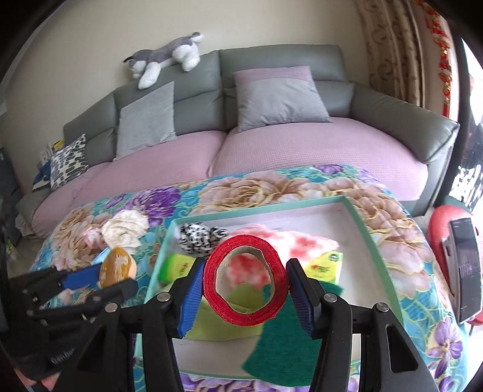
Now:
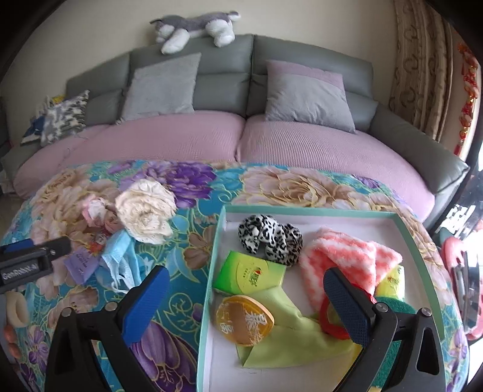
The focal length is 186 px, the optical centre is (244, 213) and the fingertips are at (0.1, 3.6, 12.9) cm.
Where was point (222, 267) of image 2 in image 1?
[164, 265]
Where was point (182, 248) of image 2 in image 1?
[149, 256]
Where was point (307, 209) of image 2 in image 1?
[243, 210]
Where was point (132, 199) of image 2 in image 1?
[113, 225]
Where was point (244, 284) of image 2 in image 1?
[175, 275]
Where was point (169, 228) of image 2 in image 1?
[138, 242]
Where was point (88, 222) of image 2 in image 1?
[89, 246]
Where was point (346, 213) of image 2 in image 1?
[281, 206]
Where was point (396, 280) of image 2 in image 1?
[324, 268]
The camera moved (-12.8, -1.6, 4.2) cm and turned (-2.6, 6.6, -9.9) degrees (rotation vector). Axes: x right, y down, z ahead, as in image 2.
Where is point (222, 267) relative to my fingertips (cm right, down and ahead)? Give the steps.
Same point in image 1: (164, 265)
Lens distortion: too large to triangulate
Estimated depth ≈ 18.5 cm
Right of the camera ≈ -2.3 cm
Down from the camera ≈ 5.6 cm
Offset = (right, down, depth) - fingertips = (-2.3, 5.6, 18.5) - (0.1, 3.6, 12.9) = (-2.4, 2.0, 5.6) cm
Between the fingers? no
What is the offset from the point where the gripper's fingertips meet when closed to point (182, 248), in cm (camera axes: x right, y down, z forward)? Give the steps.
Same point in image 1: (149, 256)
Lens distortion: too large to triangulate
Estimated depth ≈ 22.8 cm
Right of the camera ≈ -8.1 cm
Down from the camera ≈ 4.6 cm
Offset = (right, down, depth) - fingertips = (-8.1, 4.6, 22.8) - (0.1, 3.6, 12.9) = (-8.2, 1.0, 9.9) cm
Between the fingers? no
